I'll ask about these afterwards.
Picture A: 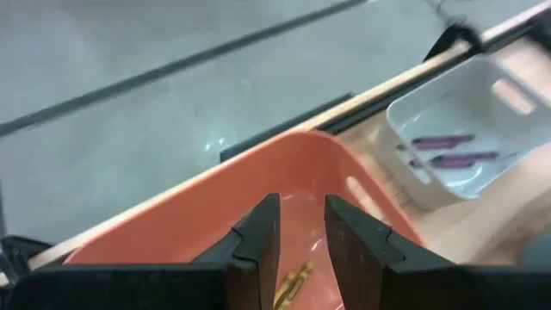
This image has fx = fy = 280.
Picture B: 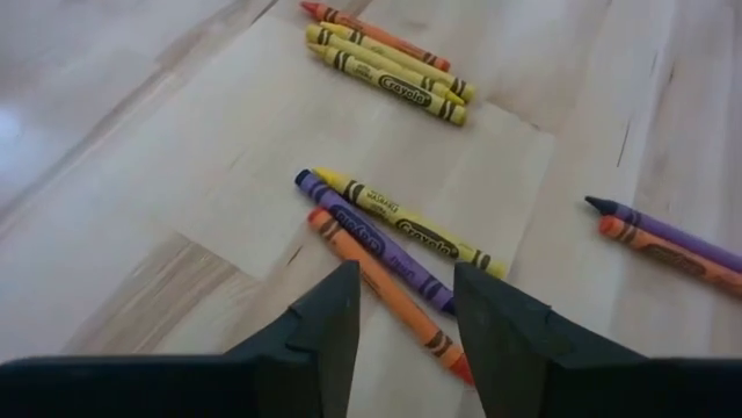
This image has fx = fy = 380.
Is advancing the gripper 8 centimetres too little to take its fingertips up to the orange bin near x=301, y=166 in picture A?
Yes
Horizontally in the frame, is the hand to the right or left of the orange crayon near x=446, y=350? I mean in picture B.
Left
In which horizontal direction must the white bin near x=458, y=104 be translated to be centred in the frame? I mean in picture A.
Left
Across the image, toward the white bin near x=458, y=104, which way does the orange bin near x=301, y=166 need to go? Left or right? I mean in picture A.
Right
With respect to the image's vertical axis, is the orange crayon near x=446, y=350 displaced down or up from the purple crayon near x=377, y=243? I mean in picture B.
Down
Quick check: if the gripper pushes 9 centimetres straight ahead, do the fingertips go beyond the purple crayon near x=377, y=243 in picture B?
Yes
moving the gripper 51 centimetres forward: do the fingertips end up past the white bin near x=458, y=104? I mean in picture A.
Yes
